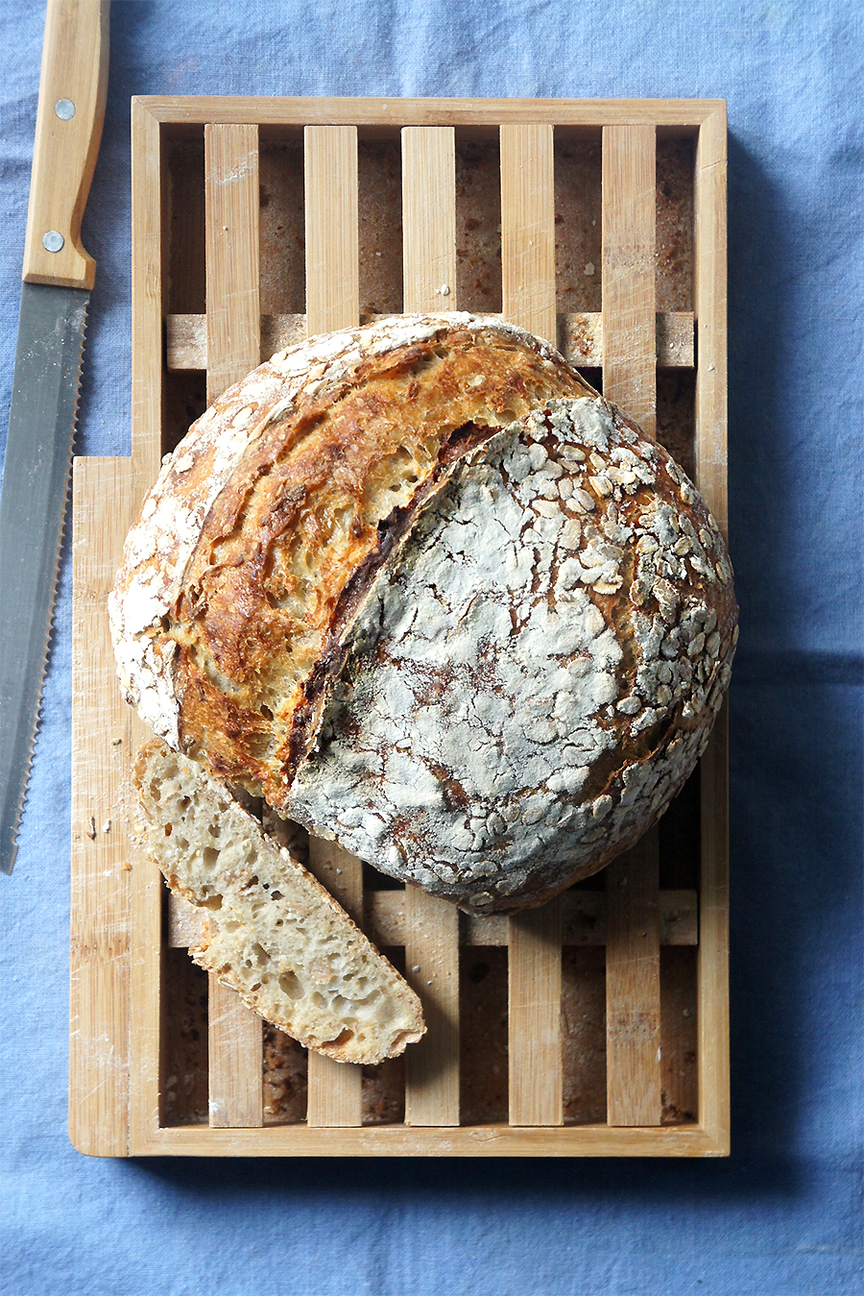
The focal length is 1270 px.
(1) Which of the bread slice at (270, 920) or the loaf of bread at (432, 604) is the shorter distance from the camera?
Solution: The loaf of bread.
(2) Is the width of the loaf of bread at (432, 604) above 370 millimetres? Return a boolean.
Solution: False
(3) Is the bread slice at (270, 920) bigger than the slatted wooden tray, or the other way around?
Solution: The slatted wooden tray.
